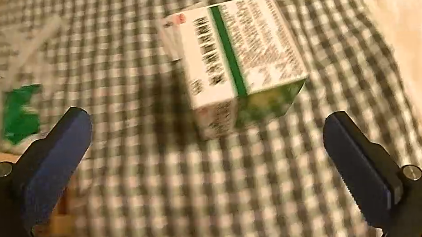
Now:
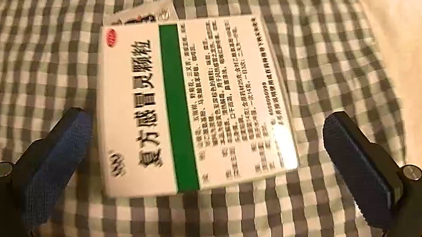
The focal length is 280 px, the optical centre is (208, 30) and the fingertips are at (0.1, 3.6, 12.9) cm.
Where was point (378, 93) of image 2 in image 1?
[376, 49]
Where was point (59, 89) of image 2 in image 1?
[131, 78]
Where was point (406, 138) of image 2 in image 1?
[409, 90]
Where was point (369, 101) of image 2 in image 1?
[368, 54]
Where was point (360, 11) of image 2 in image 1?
out of view
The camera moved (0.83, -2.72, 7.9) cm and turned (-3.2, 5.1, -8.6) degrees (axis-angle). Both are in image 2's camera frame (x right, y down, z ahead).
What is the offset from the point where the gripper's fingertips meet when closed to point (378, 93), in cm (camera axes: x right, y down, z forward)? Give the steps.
Match in image 1: (376, 49)
Lens distortion: too large to triangulate
Depth ≈ 19.5 cm
Right of the camera ≈ 14.1 cm
Down from the camera ≈ 5.2 cm
From the fingertips = (right, down, depth) - fingertips = (14.1, 5.2, 19.5) - (0.1, 3.6, 12.9) = (14.0, 1.6, 6.6) cm
Between the fingers? no
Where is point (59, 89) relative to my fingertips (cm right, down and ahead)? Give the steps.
Match in image 1: (131, 78)
Lens distortion: too large to triangulate
Depth ≈ 19.8 cm
Right of the camera ≈ -11.9 cm
Down from the camera ≈ 4.7 cm
From the fingertips = (right, down, depth) - fingertips = (-11.9, 4.7, 19.8) - (0.1, 3.6, 12.9) = (-12.0, 1.1, 6.9) cm
Between the fingers? no
